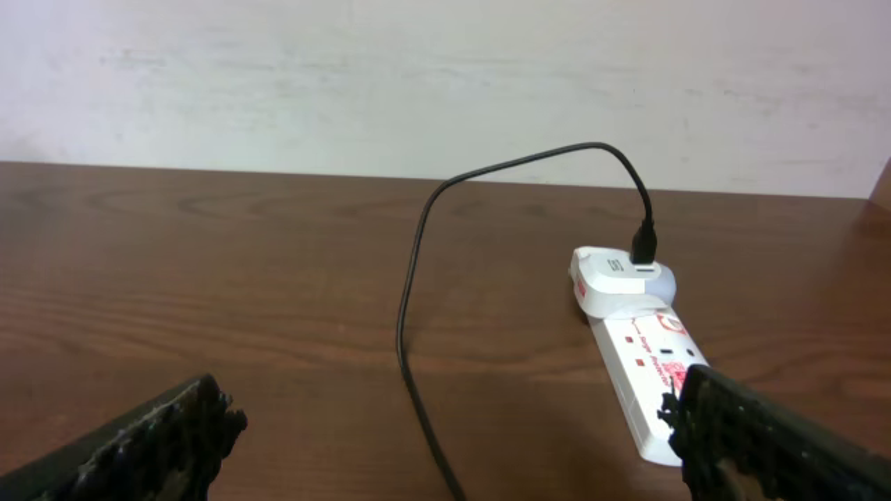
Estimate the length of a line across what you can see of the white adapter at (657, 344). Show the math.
Physical size ≈ 6.6 cm
Edges: (607, 365), (688, 332)
Size in pixels = √((688 − 607)² + (365 − 332)²) = 87 px
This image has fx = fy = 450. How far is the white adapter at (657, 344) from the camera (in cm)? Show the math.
Distance from the camera = focal length × physical size ÷ size in pixels = 450 × 6.6 ÷ 87 = 34.1 cm
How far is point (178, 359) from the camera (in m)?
0.327
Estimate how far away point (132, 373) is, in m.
0.315
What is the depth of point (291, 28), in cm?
53.3
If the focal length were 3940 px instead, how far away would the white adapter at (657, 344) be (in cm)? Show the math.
Distance from the camera = focal length × physical size ÷ size in pixels = 3940 × 6.6 ÷ 87 = 298.9 cm
